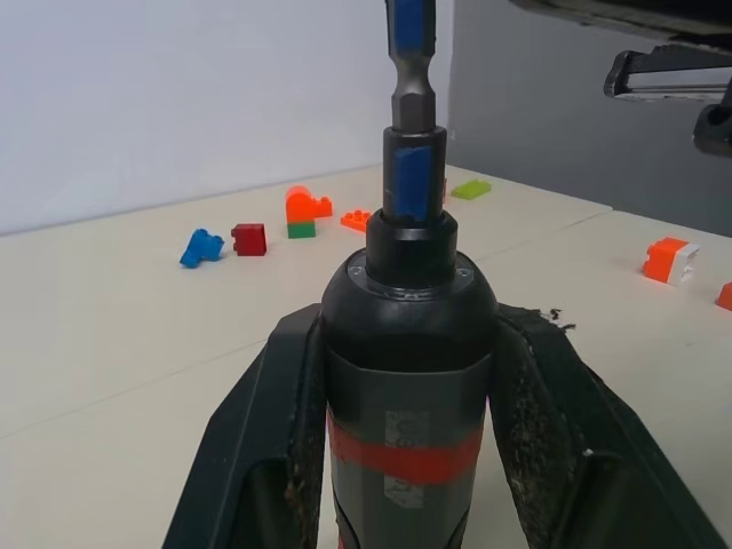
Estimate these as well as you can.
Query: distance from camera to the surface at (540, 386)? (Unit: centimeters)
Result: It's 6.6 centimeters away.
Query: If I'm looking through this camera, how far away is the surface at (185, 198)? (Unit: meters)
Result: Somewhere near 0.643 meters.
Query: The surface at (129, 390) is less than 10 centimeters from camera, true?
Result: Nope
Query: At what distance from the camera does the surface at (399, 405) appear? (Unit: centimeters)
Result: I'd say 7.9 centimeters.
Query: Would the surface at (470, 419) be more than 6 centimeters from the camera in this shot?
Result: Yep
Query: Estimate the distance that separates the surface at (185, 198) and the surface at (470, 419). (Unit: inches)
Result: 25.1 inches
